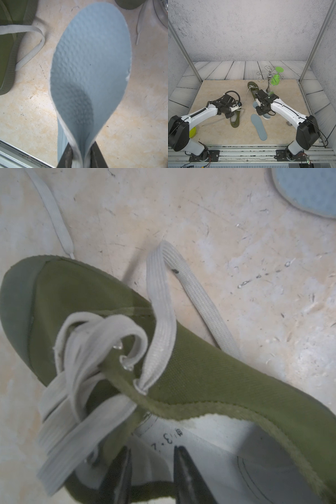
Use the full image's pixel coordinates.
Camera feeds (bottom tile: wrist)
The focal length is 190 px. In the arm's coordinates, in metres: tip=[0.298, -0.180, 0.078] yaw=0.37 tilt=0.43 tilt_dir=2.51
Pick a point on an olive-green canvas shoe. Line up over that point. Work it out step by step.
Olive-green canvas shoe: pixel (192, 371)
Spot straight below the gripper: (165, 400)
Offset right in the image ≈ 0.021 m
Offset up in the image ≈ 0.041 m
Image right, in the arm's axes = (cos(yaw), sin(yaw)) = (cos(0.37), sin(0.37)) = (0.932, 0.362)
Image up, in the arm's axes = (-sin(yaw), cos(yaw)) = (-0.362, 0.932)
Move = offset right × image right + offset up × image up = 0.021 × (0.932, 0.362) + 0.041 × (-0.362, 0.932) = (0.005, 0.046) m
Target = tip + move = (0.298, -0.180) + (0.005, 0.046) = (0.303, -0.134) m
Length of the move = √(0.005² + 0.046²) = 0.046 m
Already lined up (within 0.02 m)? 0.046 ≥ 0.02, so no
